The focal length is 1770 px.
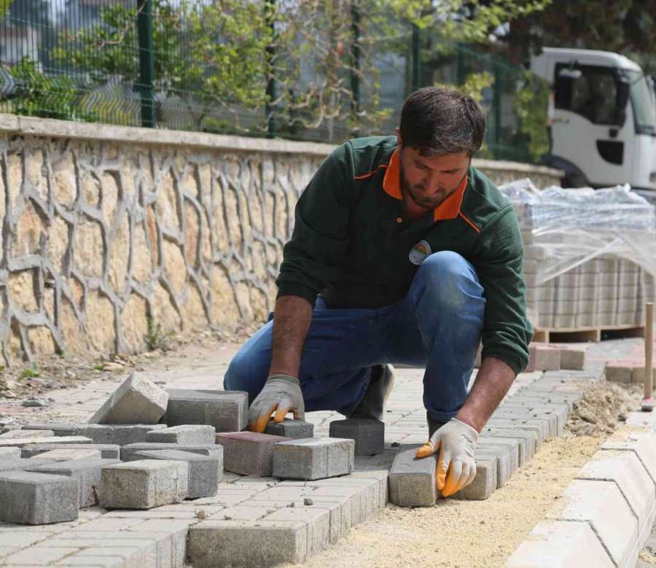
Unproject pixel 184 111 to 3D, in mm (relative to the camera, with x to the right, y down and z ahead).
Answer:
(-1164, -1391, 14316)

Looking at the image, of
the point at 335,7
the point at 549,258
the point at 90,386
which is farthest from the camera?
the point at 335,7

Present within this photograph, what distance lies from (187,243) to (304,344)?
6770 mm

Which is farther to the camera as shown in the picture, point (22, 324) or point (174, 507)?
point (22, 324)

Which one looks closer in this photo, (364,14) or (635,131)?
(364,14)

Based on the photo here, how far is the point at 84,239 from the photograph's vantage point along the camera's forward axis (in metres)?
11.9

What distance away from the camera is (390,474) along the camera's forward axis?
6.09 m

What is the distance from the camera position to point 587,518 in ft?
17.8

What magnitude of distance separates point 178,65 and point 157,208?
154 centimetres

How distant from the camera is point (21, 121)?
35.3 ft

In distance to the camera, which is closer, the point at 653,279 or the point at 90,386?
the point at 90,386

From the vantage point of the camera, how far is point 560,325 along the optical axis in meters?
15.1

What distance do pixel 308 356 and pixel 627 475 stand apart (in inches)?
60.4

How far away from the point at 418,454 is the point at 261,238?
32.6 feet

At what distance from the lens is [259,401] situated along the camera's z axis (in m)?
6.67

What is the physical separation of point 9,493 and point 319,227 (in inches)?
93.8

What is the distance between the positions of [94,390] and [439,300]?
162 inches

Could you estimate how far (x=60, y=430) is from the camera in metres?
6.56

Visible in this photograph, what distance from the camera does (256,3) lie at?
1652 centimetres

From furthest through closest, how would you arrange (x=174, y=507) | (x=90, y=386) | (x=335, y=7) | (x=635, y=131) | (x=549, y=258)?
(x=635, y=131) > (x=335, y=7) > (x=549, y=258) > (x=90, y=386) > (x=174, y=507)

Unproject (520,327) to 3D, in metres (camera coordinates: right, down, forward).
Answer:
(0.72, 0.16, 6.67)

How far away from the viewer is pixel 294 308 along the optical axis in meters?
6.90

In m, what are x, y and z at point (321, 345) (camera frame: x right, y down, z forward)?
(-0.03, 0.26, 7.45)
